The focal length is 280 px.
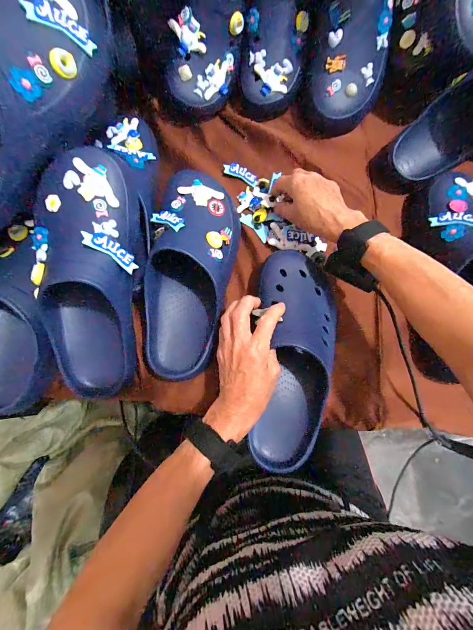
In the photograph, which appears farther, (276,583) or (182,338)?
(182,338)

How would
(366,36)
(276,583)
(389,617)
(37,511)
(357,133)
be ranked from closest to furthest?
(389,617) → (276,583) → (366,36) → (357,133) → (37,511)

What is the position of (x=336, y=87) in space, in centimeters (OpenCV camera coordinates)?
(15.2, -34.8, 42.9)

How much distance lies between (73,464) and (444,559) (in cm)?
85.5

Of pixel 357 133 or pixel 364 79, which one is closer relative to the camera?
pixel 364 79

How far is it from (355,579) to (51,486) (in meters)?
0.826

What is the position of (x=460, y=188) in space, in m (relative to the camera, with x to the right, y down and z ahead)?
(0.320, -0.180, 0.401)

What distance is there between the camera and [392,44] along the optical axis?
434 millimetres

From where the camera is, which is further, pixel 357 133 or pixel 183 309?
pixel 357 133

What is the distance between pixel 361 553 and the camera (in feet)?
0.671

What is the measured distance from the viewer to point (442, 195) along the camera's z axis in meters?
0.410

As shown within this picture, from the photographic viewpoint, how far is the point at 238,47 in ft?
1.412

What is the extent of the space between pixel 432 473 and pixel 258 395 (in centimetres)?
104.1

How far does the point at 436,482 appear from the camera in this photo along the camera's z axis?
0.969 metres

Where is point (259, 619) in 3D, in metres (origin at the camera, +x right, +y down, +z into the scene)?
(0.015, 0.193, 0.178)

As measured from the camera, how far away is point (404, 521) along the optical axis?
92.6 centimetres

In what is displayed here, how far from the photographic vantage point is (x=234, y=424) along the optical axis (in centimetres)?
31.3

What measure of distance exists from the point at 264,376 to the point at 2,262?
0.375m

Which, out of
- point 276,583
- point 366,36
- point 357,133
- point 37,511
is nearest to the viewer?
point 276,583

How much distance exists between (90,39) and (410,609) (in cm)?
55.3

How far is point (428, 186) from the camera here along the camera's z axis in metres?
0.421

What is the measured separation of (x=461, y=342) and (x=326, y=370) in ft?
0.440

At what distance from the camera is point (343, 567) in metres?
0.202
